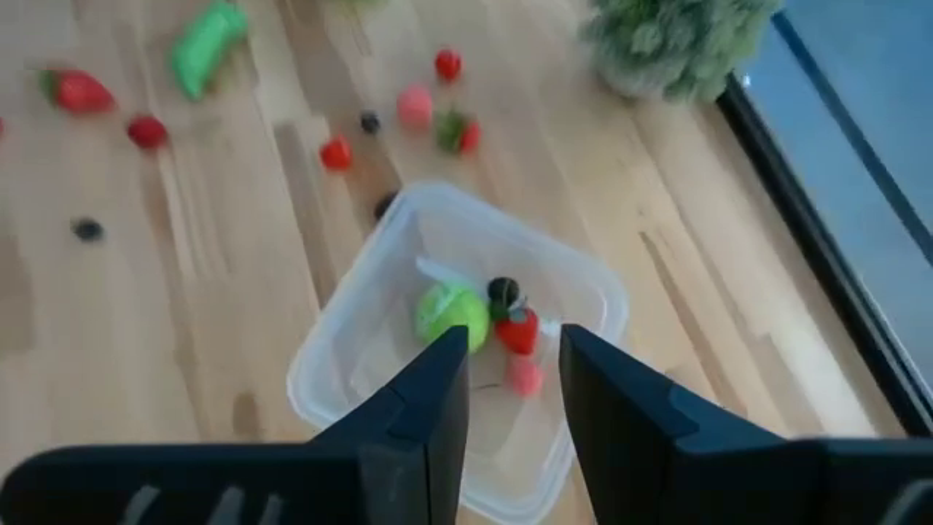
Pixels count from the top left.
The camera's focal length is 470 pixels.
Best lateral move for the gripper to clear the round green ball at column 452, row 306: right.
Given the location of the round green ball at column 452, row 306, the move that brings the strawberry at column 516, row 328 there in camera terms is 5 centimetres to the left, 2 centimetres up and 2 centimetres back.
